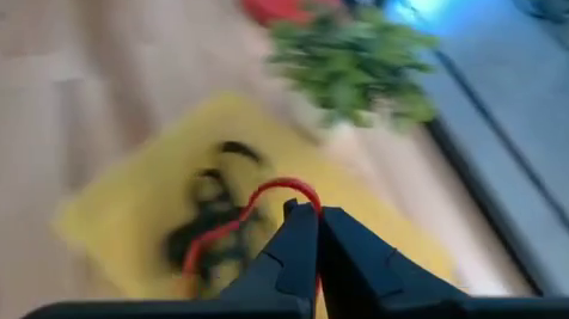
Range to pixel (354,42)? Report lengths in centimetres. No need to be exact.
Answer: 36
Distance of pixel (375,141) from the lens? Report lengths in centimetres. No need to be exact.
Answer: 47
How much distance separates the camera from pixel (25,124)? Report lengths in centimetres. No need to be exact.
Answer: 37
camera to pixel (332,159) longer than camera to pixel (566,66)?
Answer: No
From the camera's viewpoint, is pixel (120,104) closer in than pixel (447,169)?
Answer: Yes
